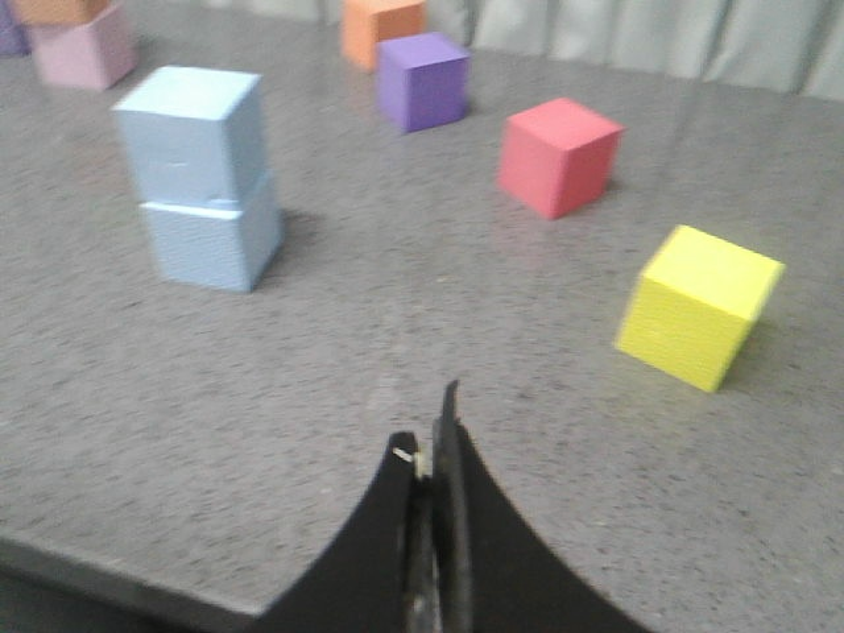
Of the yellow cube at (x=704, y=286) and the red cube at (x=558, y=152), the lower depth value goes to the yellow cube.
To grasp the red cube at (x=558, y=152), the gripper must open about 9 centimetres.
The distance separating the red cube at (x=558, y=152) and the yellow cube at (x=704, y=286) is roughly 16 centimetres.
